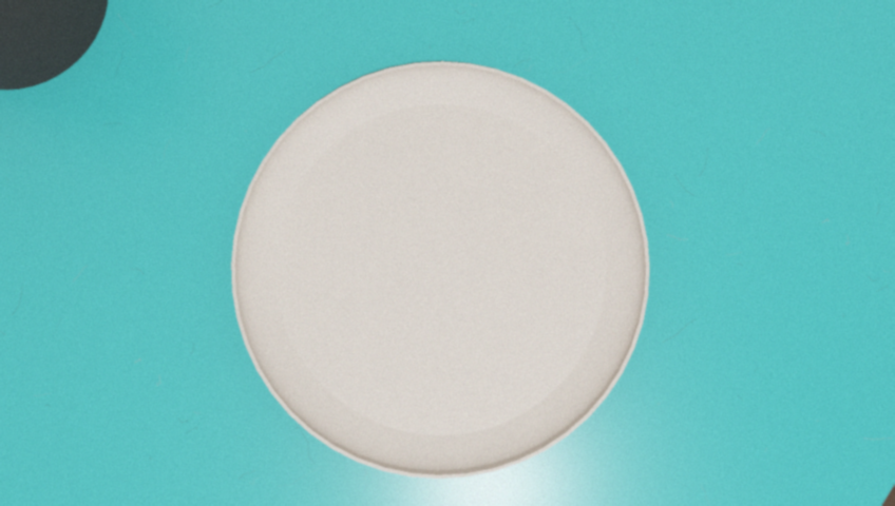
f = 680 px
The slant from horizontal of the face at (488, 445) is 25°.
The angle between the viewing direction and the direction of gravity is 4°.
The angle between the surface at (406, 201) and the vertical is 90°.
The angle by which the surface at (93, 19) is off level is 85°.
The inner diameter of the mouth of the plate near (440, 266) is 187 millimetres.
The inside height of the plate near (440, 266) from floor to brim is 12 millimetres.
